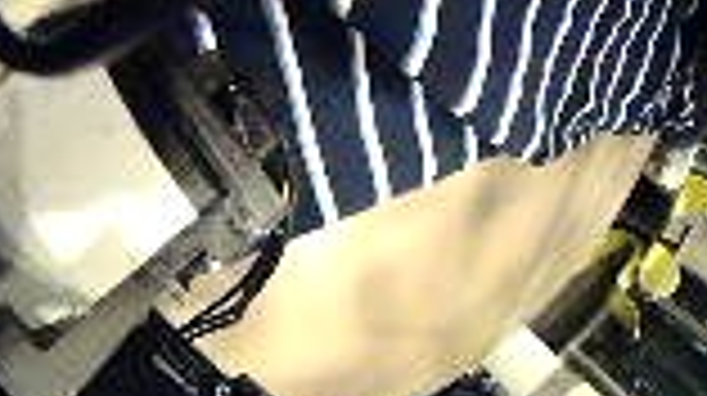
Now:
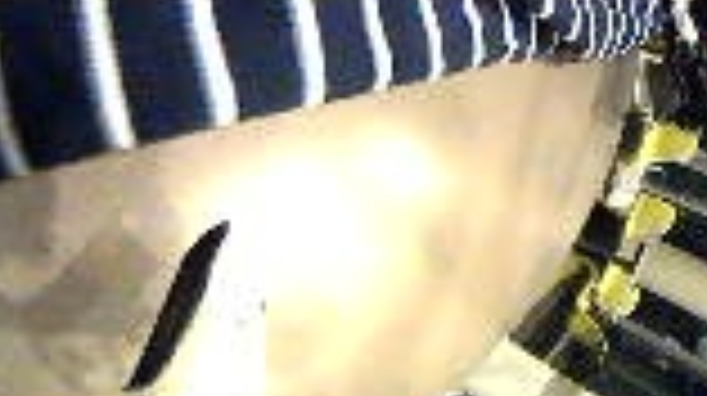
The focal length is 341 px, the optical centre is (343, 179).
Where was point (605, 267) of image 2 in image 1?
[650, 246]
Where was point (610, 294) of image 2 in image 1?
[652, 273]
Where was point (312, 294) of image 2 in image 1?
[358, 317]
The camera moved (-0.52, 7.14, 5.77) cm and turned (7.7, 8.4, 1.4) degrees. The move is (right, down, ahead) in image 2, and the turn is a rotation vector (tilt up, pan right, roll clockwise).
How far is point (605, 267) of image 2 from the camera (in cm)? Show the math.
Same point in image 1: (650, 246)
Lens distortion: too large to triangulate
Estimated depth ≈ 267.7 cm
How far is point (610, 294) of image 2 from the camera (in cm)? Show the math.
Same point in image 1: (652, 273)
Lens distortion: too large to triangulate
Estimated depth ≈ 264.9 cm
